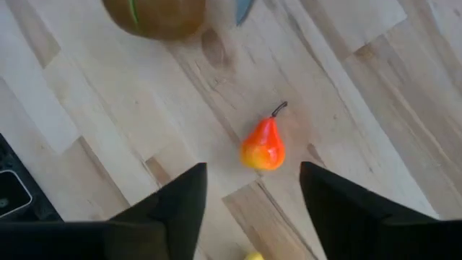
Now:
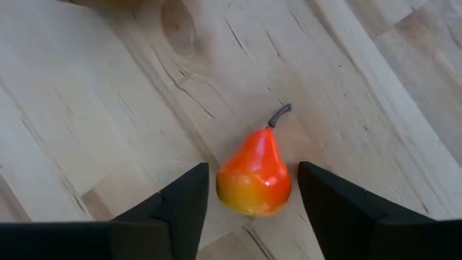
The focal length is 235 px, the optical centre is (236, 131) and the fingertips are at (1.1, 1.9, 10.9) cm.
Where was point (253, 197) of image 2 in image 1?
[261, 160]
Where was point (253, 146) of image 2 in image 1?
[261, 129]
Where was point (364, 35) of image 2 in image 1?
[335, 58]
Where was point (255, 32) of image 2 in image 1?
[265, 54]
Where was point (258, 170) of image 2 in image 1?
[264, 144]
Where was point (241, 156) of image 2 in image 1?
[254, 135]
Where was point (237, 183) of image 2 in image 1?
[251, 151]
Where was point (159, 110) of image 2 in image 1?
[199, 104]
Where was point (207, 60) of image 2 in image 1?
[232, 71]
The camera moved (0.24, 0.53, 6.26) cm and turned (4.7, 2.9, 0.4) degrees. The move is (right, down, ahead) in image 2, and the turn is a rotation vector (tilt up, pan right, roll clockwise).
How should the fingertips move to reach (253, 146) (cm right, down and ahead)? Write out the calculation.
In image 1: (261, 129)
Lens distortion: small
Without the rotation = (261, 129) rotated by (-4.7, -2.9, -0.4) degrees = (249, 148)
Disparity in x = 249 − 253 = -4 px, too small to triangulate
Depth ≈ 9.9 cm
Right of the camera = (x − centre x) × depth / focal length = (253 − 236) × 9.9 / 235 = 0.7 cm
Down from the camera = (y − centre y) × depth / focal length = (146 − 131) × 9.9 / 235 = 0.6 cm
From the fingertips = (right, down, depth) − fingertips = (0.7, 0.6, 9.9) − (1.1, 1.9, 10.9) = (-0.4, -1.3, -1.0) cm
Between the fingers? maybe
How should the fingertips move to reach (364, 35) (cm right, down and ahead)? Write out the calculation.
In image 1: (335, 58)
Lens distortion: small
Without the rotation = (335, 58) rotated by (-4.7, -2.9, -0.4) degrees = (319, 79)
Disparity in x = 319 − 364 = -45 px
Pixels from centre = 319 − 236 = 83 px
Depth = (focal length × move right − pixels from centre × move ahead) / disparity = (235 × 0.24 − 83 × 6.26) / (-45) = (56.4 − 519.58) / (-45) = -463.18 / (-45) = 10.3 cm
Right of the camera = (x − centre x) × depth / focal length = (364 − 236) × 10.3 / 235 = 5.6 cm
Down from the camera = (y − centre y) × depth / focal length = (35 − 131) × 10.3 / 235 = -4.2 cm
From the fingertips = (right, down, depth) − fingertips = (5.6, -4.2, 10.3) − (1.1, 1.9, 10.9) = (4.5, -6.1, -0.6) cm
Between the fingers? no
